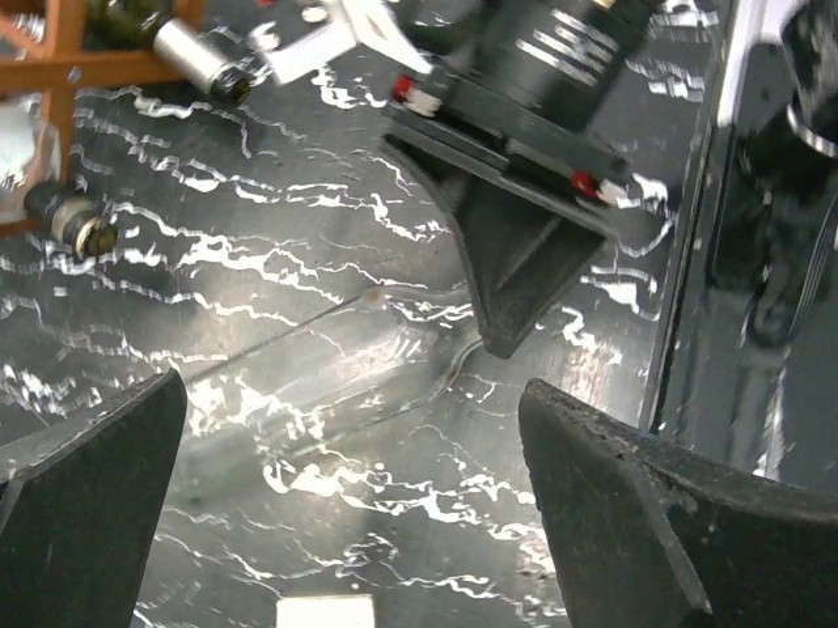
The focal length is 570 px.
Which side of the wine bottle at (364, 363), right or left in the camera view, faces away from the dark bottle at (132, 26)? Format: JSON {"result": "right"}
To put a marker next to the wine bottle at (364, 363) on the side nearest the dark bottle at (132, 26), should it go on the right or left of the wine bottle at (364, 363) in the photo? Format: JSON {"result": "left"}
